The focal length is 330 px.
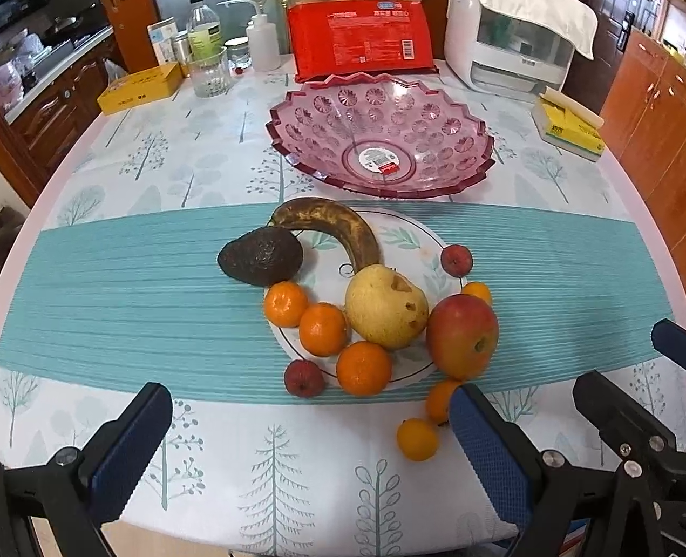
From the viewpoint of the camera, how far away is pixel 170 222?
36.2 cm

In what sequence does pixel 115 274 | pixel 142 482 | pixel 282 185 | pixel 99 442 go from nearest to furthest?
pixel 99 442, pixel 142 482, pixel 115 274, pixel 282 185

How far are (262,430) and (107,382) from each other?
0.17 m

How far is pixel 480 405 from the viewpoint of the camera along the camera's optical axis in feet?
0.30

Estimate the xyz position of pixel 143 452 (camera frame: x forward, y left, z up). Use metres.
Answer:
(0.077, 0.059, -0.053)

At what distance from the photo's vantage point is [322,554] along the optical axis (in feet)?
0.64

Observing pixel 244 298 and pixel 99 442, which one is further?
pixel 244 298

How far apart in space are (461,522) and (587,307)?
276 mm

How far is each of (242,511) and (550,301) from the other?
14.53 inches

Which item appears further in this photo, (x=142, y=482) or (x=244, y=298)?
(x=244, y=298)

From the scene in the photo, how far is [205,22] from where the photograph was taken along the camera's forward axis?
19.36 inches

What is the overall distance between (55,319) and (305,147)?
37.8 cm

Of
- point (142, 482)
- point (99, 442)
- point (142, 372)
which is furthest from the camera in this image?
point (142, 372)

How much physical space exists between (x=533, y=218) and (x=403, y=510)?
0.37 m

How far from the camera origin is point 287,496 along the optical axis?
0.22 meters

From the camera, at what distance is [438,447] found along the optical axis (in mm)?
232

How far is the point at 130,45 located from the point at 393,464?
3.217 ft

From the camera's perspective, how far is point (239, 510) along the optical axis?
0.21m

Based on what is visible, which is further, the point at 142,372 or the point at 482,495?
the point at 142,372

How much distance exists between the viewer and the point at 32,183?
834 mm

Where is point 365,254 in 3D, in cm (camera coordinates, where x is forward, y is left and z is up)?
(31.2, -2.1, 2.3)

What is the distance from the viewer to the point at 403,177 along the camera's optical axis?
0.40 meters

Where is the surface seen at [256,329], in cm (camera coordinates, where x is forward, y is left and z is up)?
(29.6, 8.0, -4.7)
